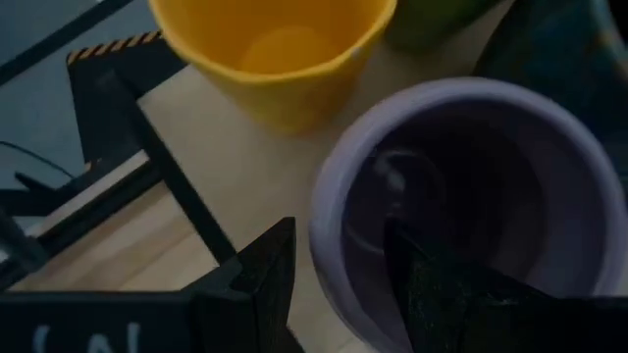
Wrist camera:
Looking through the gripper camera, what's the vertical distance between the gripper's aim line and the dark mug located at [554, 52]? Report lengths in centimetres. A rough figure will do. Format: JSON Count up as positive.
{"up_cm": 6}
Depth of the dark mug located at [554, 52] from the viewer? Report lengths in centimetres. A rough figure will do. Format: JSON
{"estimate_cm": 10}
